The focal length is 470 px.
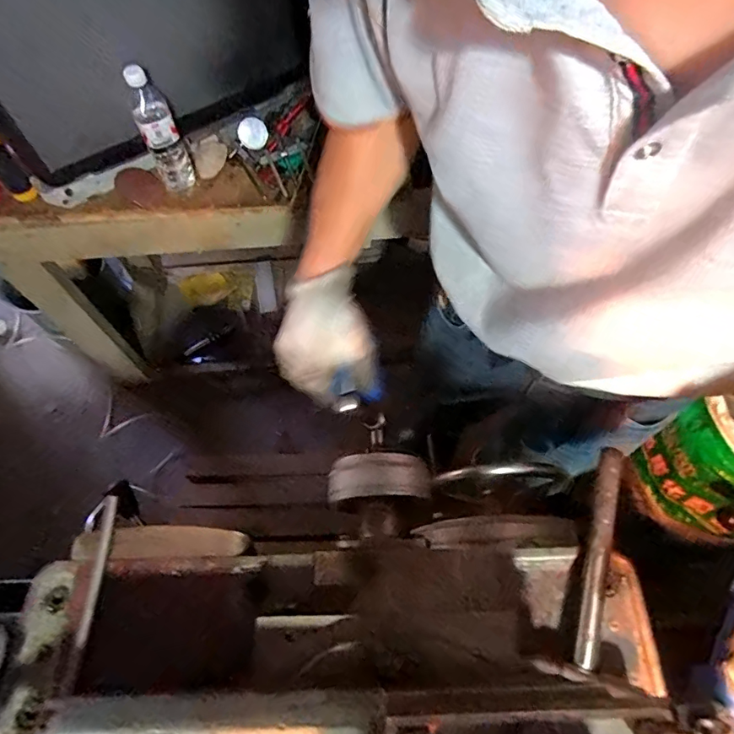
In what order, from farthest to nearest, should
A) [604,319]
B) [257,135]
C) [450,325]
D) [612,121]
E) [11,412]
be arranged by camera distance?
[11,412] > [257,135] > [450,325] > [604,319] > [612,121]

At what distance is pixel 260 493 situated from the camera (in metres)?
1.245

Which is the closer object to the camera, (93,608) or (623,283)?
(623,283)

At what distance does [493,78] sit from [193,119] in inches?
34.44

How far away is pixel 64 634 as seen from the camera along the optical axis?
0.410 m

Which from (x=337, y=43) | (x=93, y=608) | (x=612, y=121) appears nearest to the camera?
(x=612, y=121)

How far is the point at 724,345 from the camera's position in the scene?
0.288 metres

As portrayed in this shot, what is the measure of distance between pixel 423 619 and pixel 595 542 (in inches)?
6.87

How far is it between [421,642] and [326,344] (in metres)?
0.245

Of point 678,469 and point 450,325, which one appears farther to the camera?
point 678,469

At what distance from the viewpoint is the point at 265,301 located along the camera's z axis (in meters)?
1.538

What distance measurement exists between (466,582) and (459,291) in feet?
0.898

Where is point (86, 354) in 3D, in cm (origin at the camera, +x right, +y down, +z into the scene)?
(-92.9, -4.1, 155.9)

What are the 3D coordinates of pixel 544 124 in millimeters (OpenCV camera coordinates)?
(89, -122, 236)

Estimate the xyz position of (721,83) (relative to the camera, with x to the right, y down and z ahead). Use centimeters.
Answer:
(12.3, -9.9, 16.4)

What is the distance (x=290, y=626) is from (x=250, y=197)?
31.28 inches

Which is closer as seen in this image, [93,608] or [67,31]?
[93,608]

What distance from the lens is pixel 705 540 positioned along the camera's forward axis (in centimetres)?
90.1

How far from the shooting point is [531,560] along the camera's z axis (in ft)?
1.391

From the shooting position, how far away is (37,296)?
108.2 centimetres

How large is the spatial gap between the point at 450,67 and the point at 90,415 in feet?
5.488

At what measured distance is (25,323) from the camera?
1.607 metres

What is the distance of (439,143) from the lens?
1.013 feet
